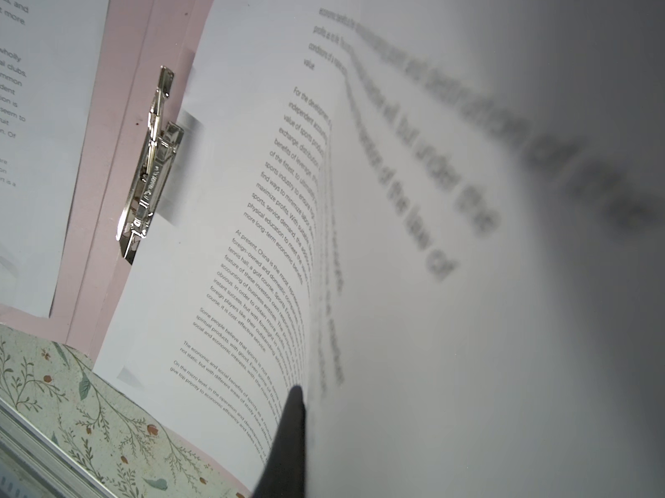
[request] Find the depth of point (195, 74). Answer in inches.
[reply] Around 5.9 in
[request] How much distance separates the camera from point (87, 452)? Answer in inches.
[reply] Around 10.4 in
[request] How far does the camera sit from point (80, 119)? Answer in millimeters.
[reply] Around 164 mm
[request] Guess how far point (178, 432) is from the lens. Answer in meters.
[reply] Around 0.229 m
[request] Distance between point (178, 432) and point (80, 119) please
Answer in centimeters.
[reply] Around 23.5 cm
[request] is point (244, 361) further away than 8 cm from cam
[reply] Yes
